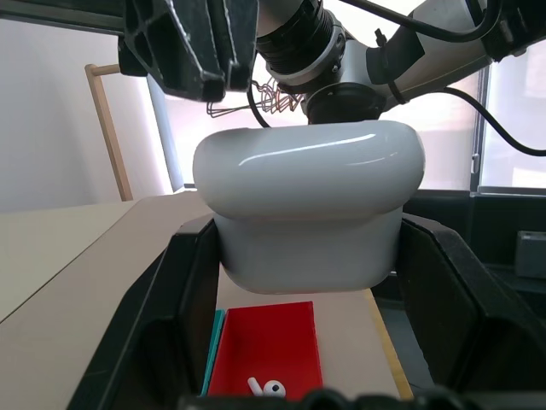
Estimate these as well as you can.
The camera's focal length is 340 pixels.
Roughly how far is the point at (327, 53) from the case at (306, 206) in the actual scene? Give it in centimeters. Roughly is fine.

Best guess: 22 centimeters.

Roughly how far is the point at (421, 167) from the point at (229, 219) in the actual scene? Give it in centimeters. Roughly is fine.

Best guess: 5 centimeters.

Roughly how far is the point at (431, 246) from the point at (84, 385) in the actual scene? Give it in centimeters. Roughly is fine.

Best guess: 7 centimeters.

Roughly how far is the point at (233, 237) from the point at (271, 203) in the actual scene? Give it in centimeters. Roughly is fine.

Best guess: 2 centimeters.

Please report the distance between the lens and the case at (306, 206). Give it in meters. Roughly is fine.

The camera is 0.08 meters from the case at (306, 206).

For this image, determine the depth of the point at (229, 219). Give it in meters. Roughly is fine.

Looks like 0.09 meters.

